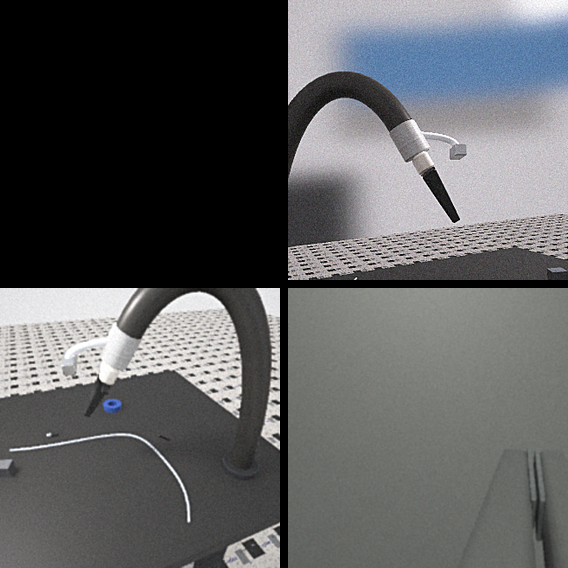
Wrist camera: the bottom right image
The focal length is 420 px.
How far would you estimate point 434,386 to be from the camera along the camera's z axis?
0.888 feet

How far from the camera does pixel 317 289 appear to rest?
0.272 metres

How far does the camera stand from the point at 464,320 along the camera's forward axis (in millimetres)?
268

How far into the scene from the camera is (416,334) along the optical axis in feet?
0.886

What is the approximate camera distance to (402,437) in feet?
0.895

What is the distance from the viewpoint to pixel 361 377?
273mm

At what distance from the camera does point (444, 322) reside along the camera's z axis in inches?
10.59

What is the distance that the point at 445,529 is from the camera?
10.76 inches

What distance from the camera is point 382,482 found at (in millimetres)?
274
